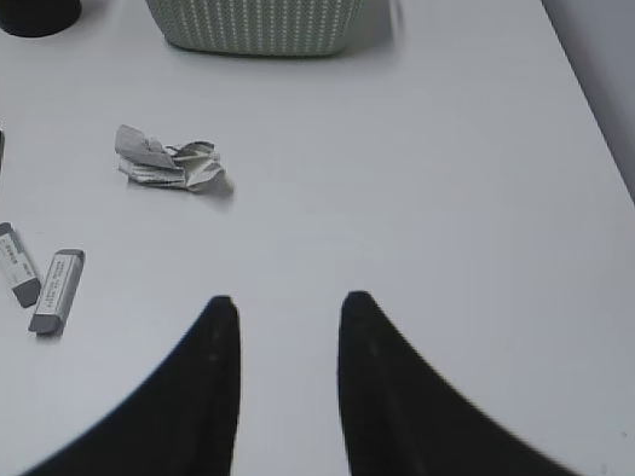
### The spot at (490, 233): less than 0.54 m from camera? True or false?
True

### camera to the basket at (254, 0) distance pls
Use m. Leave out the unit.
0.444

### Can you see whether the spot at (318, 350) or the waste paper at (169, 162) is farther from the camera?
waste paper at (169, 162)

